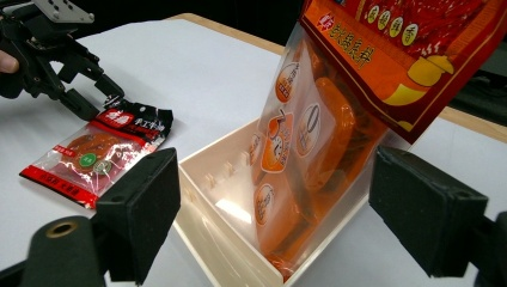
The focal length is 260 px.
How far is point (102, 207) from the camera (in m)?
0.062
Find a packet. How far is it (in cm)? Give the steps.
Location: (102, 153)
Opposite edges: (56, 190), (147, 105)
Apparent size = √((147 − 56)² + (190 − 105)²) = 125 px
Real size ≈ 15.1 cm
Distance from the camera = focal length × real size / apparent size = 260 × 15.1 / 125 = 31.4 cm
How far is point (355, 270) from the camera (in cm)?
22.6
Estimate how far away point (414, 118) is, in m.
0.102
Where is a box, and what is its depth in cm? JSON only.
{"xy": [209, 238], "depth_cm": 24.2}
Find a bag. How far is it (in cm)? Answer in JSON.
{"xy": [311, 138], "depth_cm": 16.1}
